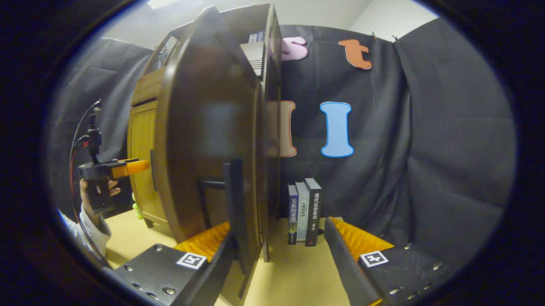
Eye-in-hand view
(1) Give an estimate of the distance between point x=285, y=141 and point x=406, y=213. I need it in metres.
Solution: About 0.879 m
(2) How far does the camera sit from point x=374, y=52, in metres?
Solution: About 0.652 m
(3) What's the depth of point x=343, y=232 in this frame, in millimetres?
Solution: About 108 mm
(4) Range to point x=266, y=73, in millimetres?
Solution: About 351 mm
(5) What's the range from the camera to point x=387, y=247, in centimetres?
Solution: About 6.7 cm
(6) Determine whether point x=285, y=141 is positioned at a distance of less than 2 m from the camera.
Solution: Yes
